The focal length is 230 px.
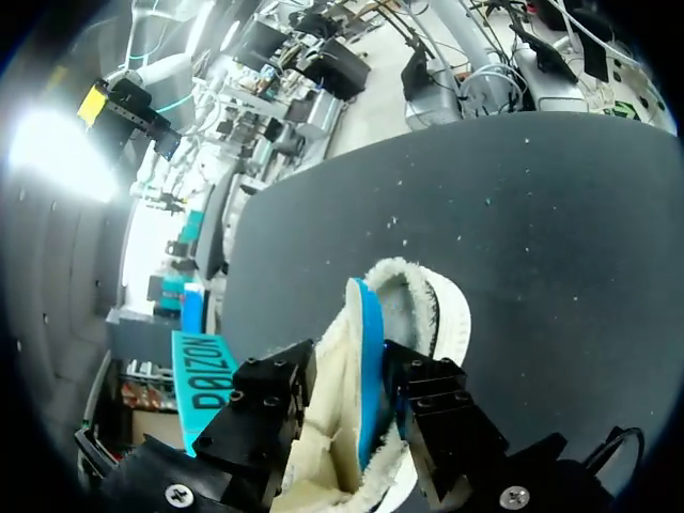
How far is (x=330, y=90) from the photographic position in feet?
5.378

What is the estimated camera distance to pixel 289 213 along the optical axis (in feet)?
1.193

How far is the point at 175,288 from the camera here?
1.431 m

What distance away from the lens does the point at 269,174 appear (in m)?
2.707

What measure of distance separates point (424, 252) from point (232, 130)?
3731 millimetres

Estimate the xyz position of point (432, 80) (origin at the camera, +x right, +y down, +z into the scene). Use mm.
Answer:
(370, -792, 696)

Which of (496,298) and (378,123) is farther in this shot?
(378,123)

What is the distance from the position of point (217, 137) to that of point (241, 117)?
48.1 cm

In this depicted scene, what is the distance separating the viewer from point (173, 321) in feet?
4.289

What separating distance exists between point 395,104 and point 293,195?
4.622 ft

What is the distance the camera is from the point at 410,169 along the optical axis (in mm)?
196

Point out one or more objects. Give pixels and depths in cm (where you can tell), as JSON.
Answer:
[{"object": "shoe", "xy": [438, 310]}, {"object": "blue insole", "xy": [369, 354], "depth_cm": 10.4}]

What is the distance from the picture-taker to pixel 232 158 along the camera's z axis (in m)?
3.180

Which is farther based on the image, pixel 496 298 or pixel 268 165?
pixel 268 165

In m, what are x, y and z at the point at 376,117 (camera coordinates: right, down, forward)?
(0.214, -1.057, 1.395)

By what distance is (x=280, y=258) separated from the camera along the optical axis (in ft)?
1.156

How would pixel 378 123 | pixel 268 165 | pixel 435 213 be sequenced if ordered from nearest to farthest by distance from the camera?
1. pixel 435 213
2. pixel 378 123
3. pixel 268 165

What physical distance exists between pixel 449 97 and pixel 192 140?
1947 mm
